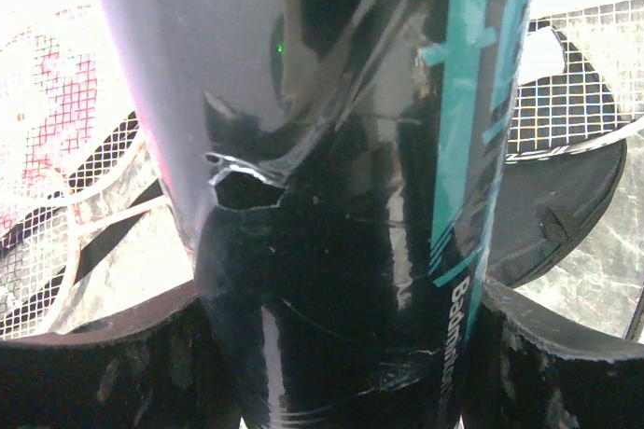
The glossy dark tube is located 10.3 centimetres from the end effector's fingertips.
